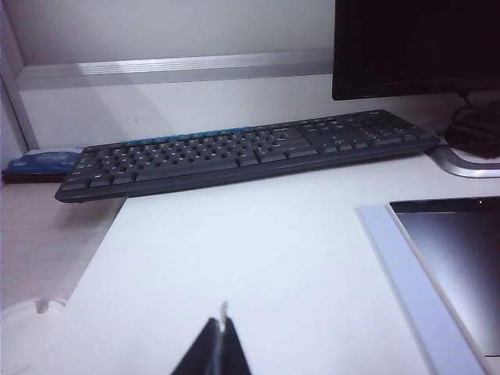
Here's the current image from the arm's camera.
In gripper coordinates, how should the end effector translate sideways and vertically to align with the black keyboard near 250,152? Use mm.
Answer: 1 millimetre to the left, then 82 millimetres down
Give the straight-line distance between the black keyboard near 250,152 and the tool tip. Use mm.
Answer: about 323 millimetres
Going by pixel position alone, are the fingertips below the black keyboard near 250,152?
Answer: yes
